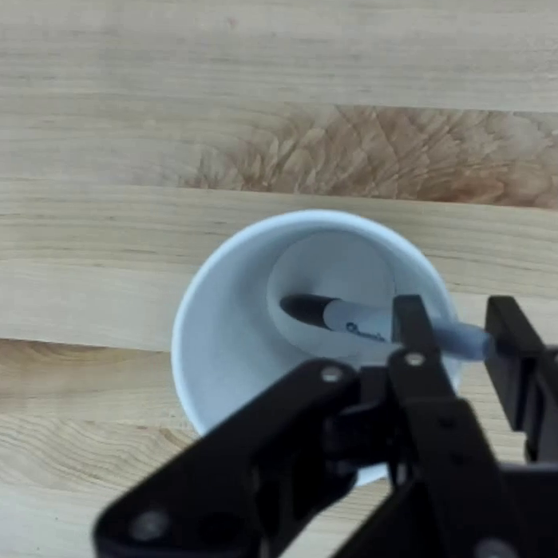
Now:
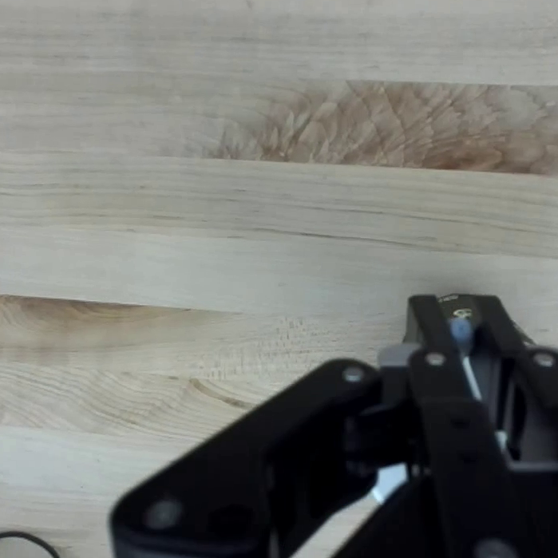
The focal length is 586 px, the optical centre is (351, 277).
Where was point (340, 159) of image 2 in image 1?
[328, 189]
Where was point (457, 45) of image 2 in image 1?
[455, 69]
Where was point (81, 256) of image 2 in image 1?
[43, 293]
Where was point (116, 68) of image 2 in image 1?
[86, 89]
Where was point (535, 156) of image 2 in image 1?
[540, 188]
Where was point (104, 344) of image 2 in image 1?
[67, 390]
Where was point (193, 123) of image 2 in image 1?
[169, 149]
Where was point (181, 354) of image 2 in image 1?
[152, 402]
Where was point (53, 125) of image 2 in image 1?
[17, 150]
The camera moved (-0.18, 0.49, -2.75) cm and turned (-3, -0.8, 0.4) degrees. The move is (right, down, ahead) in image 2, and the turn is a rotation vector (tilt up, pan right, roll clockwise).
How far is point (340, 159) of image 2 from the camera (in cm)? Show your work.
In image 1: (328, 189)
Lens distortion: small
Without the rotation = (328, 189) rotated by (3, 0.8, -0.4) degrees = (335, 158)
Shift in x = 335 - 340 = -5 px, too small to triangulate
Depth ~ 30.5 cm
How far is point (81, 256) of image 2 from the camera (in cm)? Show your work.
In image 1: (43, 293)
Lens distortion: small
Without the rotation = (43, 293) rotated by (3, 0.8, -0.4) degrees = (53, 264)
Shift in x = 53 - 81 = -28 px
Pixels from centre = 53 - 351 = -298 px
Depth = (focal length * move right - pixels from centre * move ahead) / shift = (586 * (-0.18) - (-298) * (-2.75)) / (-28) = (-105.48 - 819.5) / (-28) = -924.98 / (-28) = 33.0 cm
